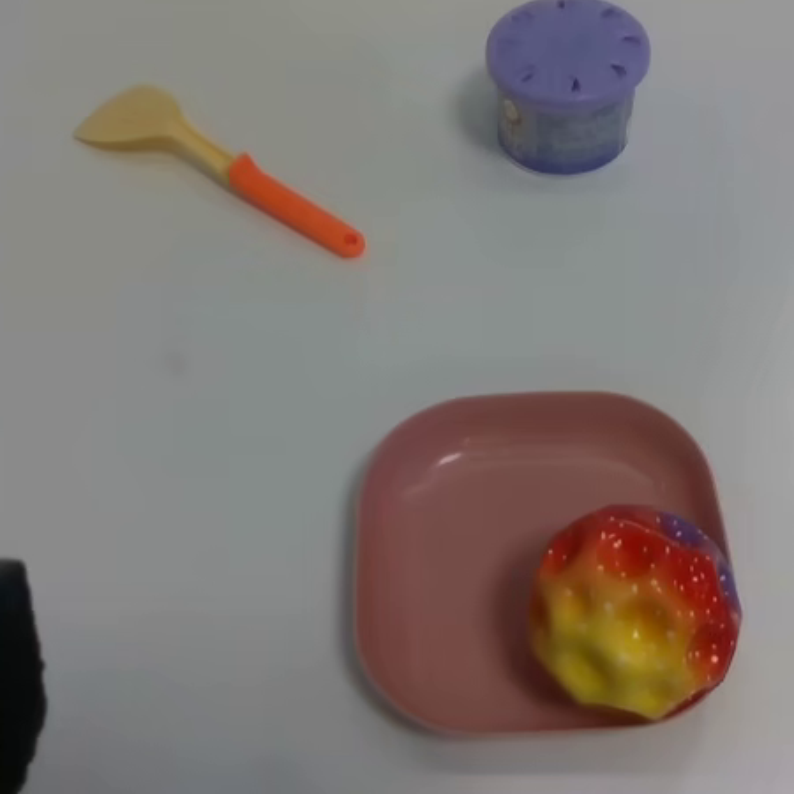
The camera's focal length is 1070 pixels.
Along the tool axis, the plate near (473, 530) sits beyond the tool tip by 9.8 inches.
